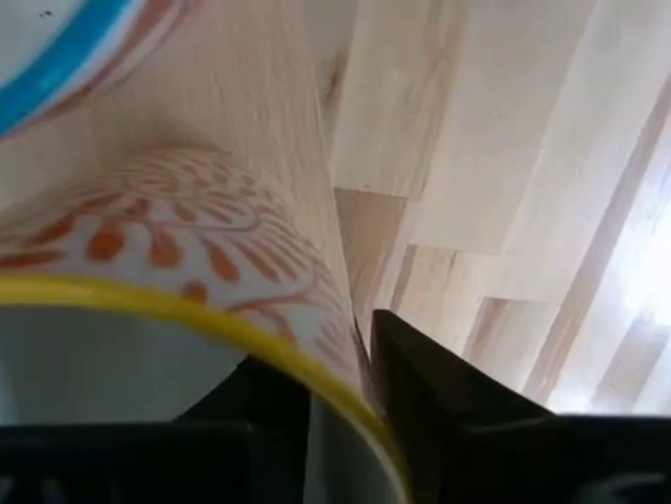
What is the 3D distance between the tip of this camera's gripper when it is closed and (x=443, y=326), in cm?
14.1

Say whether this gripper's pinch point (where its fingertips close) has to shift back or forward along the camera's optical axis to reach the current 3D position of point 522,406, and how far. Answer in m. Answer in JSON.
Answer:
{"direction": "back", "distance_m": 0.044}

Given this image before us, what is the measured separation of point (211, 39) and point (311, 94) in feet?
0.107

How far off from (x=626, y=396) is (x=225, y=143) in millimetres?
275

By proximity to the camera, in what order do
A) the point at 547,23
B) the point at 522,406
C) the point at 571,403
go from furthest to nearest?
the point at 571,403
the point at 547,23
the point at 522,406

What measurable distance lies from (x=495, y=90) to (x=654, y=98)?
0.072m

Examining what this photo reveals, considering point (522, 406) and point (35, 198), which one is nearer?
point (522, 406)

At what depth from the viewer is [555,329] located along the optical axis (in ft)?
0.821

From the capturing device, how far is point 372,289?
0.730 ft

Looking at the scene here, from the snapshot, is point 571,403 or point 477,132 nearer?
point 477,132

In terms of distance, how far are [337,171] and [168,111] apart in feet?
0.267

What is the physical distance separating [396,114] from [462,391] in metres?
0.144

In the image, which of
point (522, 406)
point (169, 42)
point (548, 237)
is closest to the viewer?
point (522, 406)

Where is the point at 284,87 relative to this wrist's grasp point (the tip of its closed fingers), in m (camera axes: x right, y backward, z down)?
(-0.018, -0.027, -0.068)

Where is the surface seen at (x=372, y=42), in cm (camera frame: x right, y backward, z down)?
(1.4, -17.7, -8.1)

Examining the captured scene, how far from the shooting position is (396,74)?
0.184 meters

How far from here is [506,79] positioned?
191 millimetres

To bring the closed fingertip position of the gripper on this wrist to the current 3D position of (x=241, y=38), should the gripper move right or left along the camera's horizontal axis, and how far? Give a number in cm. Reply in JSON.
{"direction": "left", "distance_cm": 2.9}

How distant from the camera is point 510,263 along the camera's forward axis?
22.9 cm

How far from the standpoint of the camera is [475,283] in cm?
23.0

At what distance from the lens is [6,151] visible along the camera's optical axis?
13.0cm

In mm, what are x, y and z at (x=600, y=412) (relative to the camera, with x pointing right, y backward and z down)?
(157, -282, 95)

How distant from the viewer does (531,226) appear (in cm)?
22.2

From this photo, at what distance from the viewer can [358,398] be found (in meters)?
0.066

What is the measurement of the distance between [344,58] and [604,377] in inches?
9.01

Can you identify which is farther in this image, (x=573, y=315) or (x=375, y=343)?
(x=573, y=315)

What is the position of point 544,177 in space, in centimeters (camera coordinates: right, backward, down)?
(9.4, -21.2, -3.4)
